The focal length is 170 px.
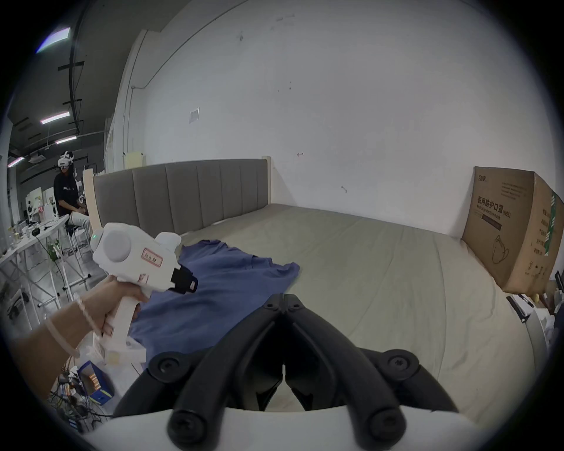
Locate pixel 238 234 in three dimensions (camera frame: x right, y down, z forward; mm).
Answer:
(-197, 38, 739)

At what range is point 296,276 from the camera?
455 millimetres

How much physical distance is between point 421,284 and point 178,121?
9.315 feet

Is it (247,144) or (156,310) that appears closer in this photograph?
(156,310)

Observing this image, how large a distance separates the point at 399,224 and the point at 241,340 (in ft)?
3.716

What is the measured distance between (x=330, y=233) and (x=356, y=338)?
0.530m

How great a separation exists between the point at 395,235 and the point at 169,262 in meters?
0.912

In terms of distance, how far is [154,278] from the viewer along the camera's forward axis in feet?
0.588

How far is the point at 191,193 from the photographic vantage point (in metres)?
0.723

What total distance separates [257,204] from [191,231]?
54.6 cm

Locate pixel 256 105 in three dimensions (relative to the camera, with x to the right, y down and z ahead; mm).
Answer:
(-208, -1005, 1159)

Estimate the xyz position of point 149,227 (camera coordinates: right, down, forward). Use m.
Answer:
(-0.554, 0.007, 0.561)

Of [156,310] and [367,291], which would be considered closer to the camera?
[156,310]

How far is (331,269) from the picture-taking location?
19.20 inches

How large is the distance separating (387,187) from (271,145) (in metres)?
0.898

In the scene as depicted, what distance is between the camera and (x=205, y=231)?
0.757 meters

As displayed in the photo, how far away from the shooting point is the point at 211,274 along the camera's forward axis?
1.465 ft

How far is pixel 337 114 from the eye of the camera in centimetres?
90.2

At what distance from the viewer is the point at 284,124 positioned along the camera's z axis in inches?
43.56

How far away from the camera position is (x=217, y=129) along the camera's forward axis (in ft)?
4.709

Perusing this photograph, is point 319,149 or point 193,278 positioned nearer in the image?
point 193,278

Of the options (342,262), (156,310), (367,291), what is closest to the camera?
(156,310)

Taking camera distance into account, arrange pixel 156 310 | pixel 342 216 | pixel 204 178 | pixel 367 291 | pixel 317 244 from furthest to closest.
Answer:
pixel 342 216 → pixel 204 178 → pixel 317 244 → pixel 367 291 → pixel 156 310
